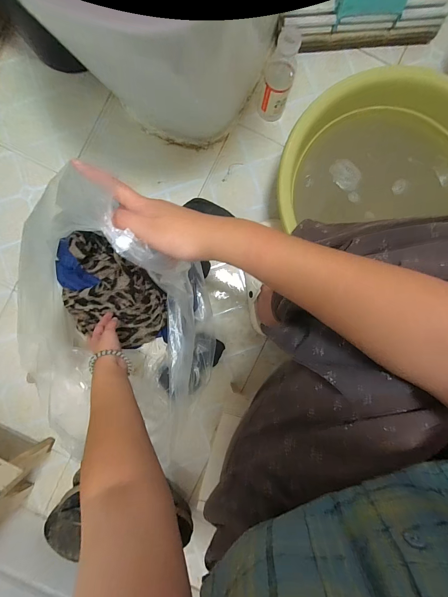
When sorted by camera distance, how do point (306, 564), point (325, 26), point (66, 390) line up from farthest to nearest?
point (325, 26), point (66, 390), point (306, 564)

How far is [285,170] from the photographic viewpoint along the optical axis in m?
0.548

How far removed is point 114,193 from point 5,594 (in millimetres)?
866

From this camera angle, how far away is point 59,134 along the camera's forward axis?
695mm

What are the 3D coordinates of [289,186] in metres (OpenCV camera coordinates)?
(0.125, -0.214, 0.554)

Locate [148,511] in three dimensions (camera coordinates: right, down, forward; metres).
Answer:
(-0.070, 0.196, 0.268)

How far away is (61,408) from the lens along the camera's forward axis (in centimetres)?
48.4

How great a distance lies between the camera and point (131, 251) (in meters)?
0.257

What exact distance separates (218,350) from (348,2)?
804 mm

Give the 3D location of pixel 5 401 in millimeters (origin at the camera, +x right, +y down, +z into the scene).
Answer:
(-526, 248, 702)

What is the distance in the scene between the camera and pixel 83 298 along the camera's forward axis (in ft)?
2.001

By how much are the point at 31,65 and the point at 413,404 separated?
3.189ft

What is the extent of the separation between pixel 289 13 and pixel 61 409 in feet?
3.012

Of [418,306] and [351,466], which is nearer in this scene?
[418,306]

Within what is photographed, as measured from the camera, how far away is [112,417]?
0.379m

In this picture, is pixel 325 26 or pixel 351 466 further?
pixel 325 26

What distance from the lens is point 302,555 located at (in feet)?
0.659

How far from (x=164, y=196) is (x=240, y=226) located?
0.520 metres

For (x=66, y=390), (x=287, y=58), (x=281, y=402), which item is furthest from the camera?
(x=287, y=58)

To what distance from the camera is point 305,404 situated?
12.45 inches

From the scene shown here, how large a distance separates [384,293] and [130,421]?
1.094 ft

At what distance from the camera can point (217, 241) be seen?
9.87 inches

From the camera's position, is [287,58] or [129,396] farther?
[287,58]
